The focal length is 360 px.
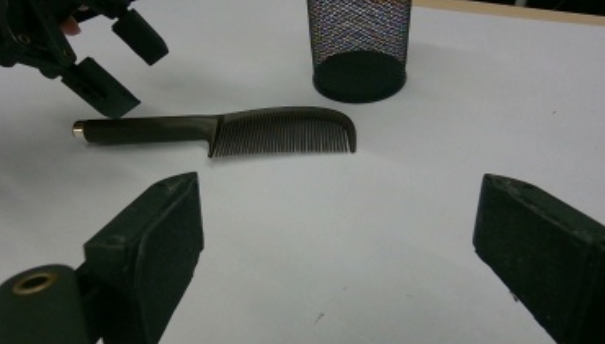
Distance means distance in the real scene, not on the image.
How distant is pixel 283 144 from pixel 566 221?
209 millimetres

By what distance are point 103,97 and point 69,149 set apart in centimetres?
8.9

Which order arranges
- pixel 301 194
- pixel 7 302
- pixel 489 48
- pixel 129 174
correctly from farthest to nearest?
pixel 489 48, pixel 129 174, pixel 301 194, pixel 7 302

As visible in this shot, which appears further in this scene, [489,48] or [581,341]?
[489,48]

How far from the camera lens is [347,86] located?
0.285 meters

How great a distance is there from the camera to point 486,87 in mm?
292

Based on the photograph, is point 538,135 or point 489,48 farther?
point 489,48

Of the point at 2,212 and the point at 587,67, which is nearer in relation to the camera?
the point at 2,212

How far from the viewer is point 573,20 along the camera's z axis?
0.398 m

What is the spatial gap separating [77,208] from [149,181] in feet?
0.162

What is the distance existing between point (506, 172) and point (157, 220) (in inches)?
8.66

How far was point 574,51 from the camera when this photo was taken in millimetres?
315

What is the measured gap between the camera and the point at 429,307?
0.557 ft

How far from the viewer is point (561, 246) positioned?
0.222 ft

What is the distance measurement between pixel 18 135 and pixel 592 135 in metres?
0.459

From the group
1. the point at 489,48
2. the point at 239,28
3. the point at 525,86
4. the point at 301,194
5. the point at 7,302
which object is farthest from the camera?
the point at 239,28

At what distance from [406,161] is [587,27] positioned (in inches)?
10.62

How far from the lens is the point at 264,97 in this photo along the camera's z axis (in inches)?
12.52

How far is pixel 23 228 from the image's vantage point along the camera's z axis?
236 mm

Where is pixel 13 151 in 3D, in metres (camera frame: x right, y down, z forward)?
(-0.243, -0.017, 0.300)

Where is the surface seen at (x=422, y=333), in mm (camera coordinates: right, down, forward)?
(55, 74, 162)

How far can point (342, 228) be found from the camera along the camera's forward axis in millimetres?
208

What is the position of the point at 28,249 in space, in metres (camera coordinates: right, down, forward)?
(-0.171, 0.049, 0.223)
